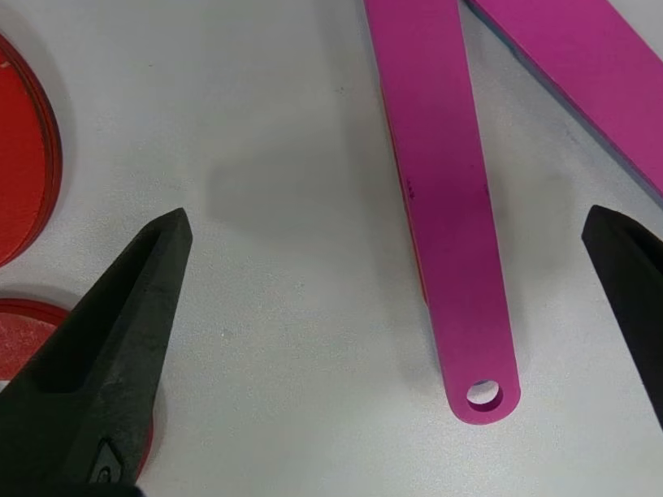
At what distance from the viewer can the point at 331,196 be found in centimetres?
13.5

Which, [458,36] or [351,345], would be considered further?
[351,345]

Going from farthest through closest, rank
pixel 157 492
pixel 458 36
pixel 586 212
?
1. pixel 157 492
2. pixel 586 212
3. pixel 458 36

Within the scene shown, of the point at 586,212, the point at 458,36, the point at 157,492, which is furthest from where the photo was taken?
the point at 157,492

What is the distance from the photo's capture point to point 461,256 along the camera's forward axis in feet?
0.424

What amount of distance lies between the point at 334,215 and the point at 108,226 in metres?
0.058

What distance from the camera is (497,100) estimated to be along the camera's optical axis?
0.129 m

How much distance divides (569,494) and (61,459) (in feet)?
0.498

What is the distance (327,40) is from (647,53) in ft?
0.243

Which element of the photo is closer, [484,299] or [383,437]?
[484,299]

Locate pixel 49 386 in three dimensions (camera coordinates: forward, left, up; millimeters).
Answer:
(78, 41, -20)

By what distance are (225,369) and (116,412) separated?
0.217ft

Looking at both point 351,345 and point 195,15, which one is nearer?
point 195,15

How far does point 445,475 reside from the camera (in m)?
0.158

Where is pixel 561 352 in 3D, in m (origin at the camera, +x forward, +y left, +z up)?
(0.147, -0.066, -0.030)

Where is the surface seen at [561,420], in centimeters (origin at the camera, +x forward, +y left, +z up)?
(15.3, -6.9, -5.1)

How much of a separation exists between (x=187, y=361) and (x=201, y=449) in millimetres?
29

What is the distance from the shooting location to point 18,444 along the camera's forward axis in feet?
0.225

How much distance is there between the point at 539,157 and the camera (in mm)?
132

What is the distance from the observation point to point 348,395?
5.93 inches

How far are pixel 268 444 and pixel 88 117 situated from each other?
0.102m

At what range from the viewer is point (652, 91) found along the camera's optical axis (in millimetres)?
118

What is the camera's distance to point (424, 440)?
6.10 inches
